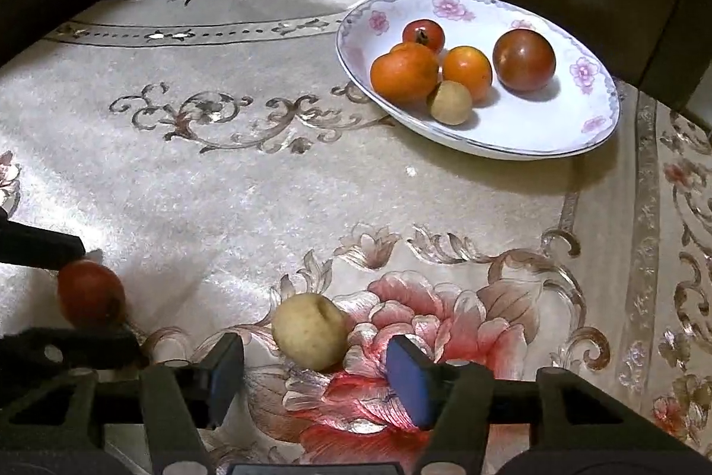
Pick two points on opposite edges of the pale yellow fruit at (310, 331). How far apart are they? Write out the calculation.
True size ≈ 2.4 cm
Endpoints: (289, 359), (333, 303)
Apparent size = √((333 - 289)² + (359 - 303)²) = 71 px
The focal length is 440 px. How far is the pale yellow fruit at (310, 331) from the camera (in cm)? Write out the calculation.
Depth = focal length × true size / apparent size = 440 × 2.4 / 71 = 14.9 cm
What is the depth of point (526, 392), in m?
0.081
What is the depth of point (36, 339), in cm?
11.4
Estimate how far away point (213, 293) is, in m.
0.183
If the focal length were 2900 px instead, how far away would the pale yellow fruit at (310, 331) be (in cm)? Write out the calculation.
Depth = focal length × true size / apparent size = 2900 × 2.4 / 71 = 98.0 cm
